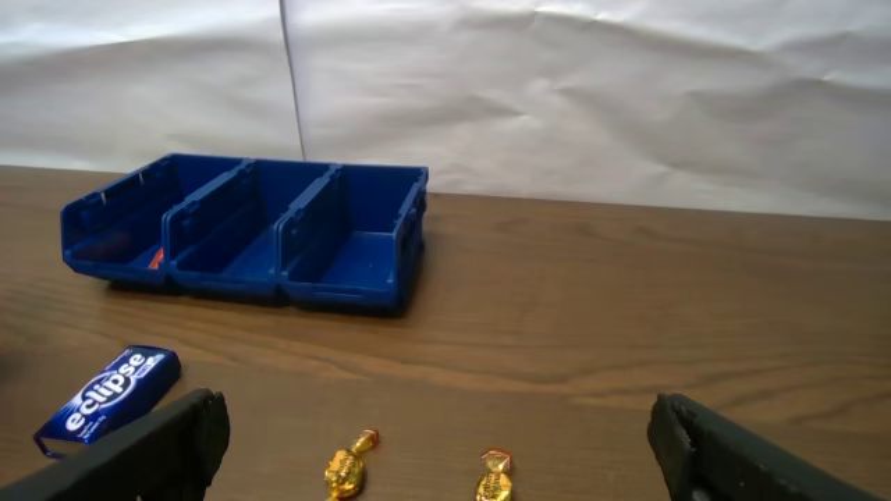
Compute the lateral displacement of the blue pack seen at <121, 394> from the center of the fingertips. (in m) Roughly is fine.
left 0.21m

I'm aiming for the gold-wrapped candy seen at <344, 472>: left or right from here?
left

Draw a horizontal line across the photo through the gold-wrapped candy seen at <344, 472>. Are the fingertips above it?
yes

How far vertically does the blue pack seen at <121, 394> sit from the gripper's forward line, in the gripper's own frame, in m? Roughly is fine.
down 0.14m

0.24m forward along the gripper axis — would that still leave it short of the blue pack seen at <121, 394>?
no

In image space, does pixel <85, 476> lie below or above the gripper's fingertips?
below

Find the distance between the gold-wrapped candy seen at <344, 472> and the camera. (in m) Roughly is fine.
0.26m

